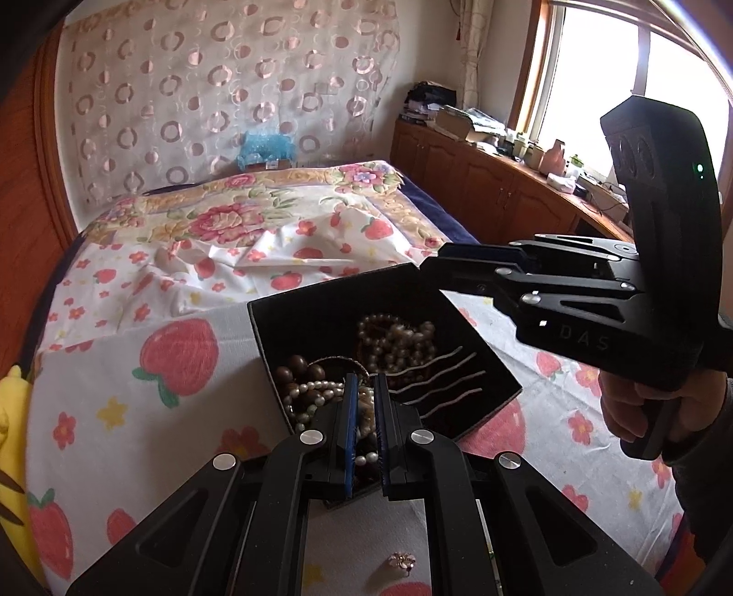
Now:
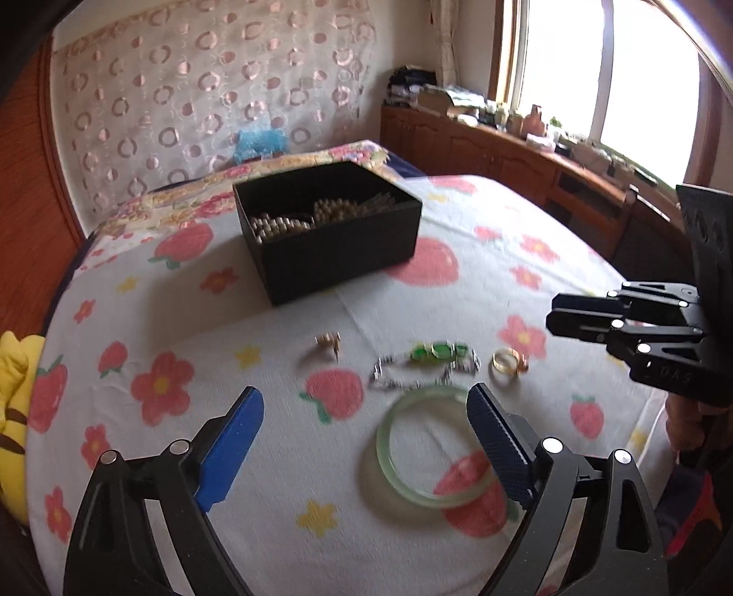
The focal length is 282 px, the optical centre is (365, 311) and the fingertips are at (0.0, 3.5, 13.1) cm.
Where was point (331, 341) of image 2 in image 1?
[404, 562]
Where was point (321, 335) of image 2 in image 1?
[395, 558]
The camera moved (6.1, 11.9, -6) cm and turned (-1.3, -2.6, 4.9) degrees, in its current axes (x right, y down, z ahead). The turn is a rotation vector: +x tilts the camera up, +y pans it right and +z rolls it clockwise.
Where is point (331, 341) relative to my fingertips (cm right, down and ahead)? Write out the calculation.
Match in image 1: (404, 562)
Lens distortion: too large to triangulate
Depth by eye ≈ 17.2 cm
Right of the camera = (x − centre x) × depth ÷ focal length = (331 − 365) × 17.2 ÷ 282 = -2.1 cm
Down from the camera = (y − centre y) × depth ÷ focal length = (341 − 311) × 17.2 ÷ 282 = 1.8 cm
Offset = (right, down, depth) − fingertips = (-2.1, 1.8, 17.2) − (0.0, 3.5, 13.1) = (-2.1, -1.7, 4.1) cm
Between the fingers? no
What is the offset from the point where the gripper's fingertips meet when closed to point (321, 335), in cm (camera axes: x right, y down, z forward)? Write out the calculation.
Match in image 1: (395, 558)
Lens distortion: too large to triangulate
Depth by eye ≈ 17.3 cm
Right of the camera = (x − centre x) × depth ÷ focal length = (321 − 365) × 17.3 ÷ 282 = -2.7 cm
Down from the camera = (y − centre y) × depth ÷ focal length = (335 − 311) × 17.3 ÷ 282 = 1.5 cm
Offset = (right, down, depth) − fingertips = (-2.7, 1.5, 17.3) − (0.0, 3.5, 13.1) = (-2.7, -2.0, 4.2) cm
Between the fingers? no
